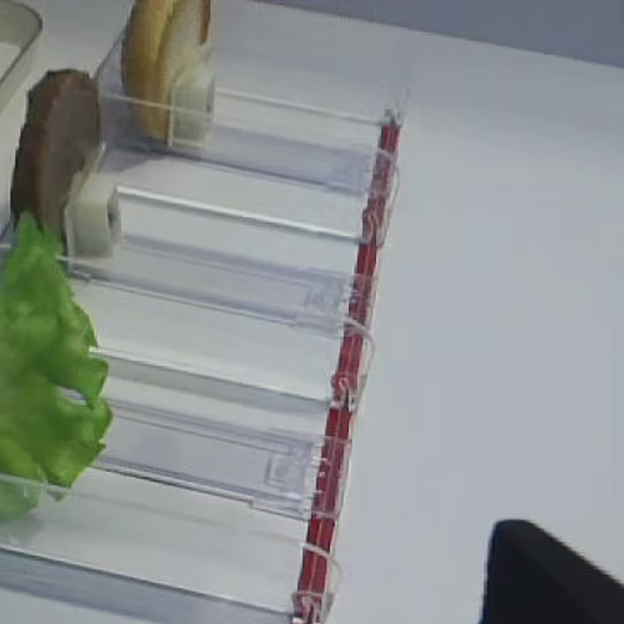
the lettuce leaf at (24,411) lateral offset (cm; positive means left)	+7.9
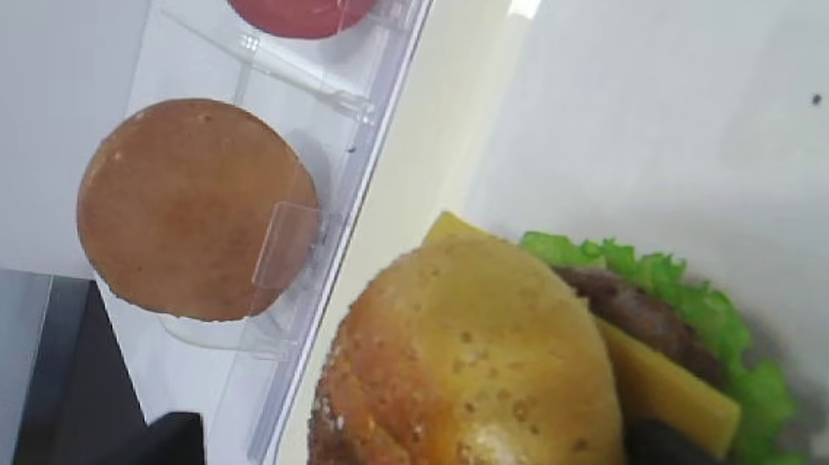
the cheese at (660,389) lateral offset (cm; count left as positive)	-4.0
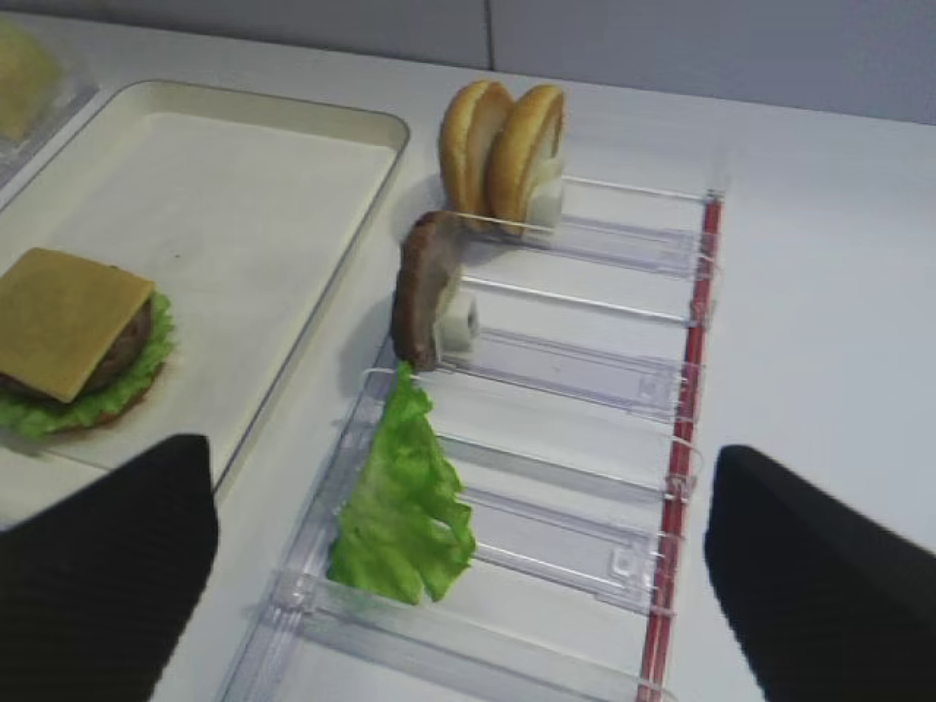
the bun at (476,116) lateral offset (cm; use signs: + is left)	-0.5
